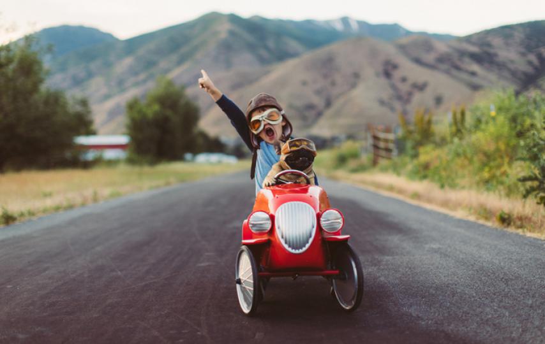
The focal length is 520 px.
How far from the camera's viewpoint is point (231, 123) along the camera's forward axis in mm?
5586

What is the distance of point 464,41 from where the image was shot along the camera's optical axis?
75.5 ft

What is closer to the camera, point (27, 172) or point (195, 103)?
point (27, 172)

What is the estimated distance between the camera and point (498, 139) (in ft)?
40.9

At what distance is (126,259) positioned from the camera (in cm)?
693

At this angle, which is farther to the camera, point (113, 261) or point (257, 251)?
point (113, 261)

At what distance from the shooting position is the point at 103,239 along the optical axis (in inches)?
341

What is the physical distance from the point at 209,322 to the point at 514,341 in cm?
226

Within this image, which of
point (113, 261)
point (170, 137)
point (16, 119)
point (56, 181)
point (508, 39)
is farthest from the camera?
point (170, 137)

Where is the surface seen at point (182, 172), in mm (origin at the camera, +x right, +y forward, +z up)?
(-6828, 39500, -73)

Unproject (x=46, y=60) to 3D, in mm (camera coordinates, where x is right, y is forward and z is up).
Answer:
(-14311, 32812, 7044)

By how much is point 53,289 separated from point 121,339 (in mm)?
1911

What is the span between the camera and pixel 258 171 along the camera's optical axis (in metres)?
5.41

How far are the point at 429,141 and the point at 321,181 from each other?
555 centimetres

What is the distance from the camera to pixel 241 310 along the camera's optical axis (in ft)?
14.9

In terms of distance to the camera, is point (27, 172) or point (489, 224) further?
point (27, 172)

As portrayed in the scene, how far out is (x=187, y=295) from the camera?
5.03 metres

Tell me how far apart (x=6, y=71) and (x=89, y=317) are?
91.1 ft

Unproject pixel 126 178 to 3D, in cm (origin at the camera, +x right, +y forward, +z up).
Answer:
(-830, 2939, -34)

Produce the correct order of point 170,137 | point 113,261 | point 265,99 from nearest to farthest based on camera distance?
point 265,99, point 113,261, point 170,137

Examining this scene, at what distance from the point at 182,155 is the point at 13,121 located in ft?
125

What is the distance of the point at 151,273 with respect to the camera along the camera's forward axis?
19.8 feet

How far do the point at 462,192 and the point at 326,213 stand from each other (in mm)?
9245
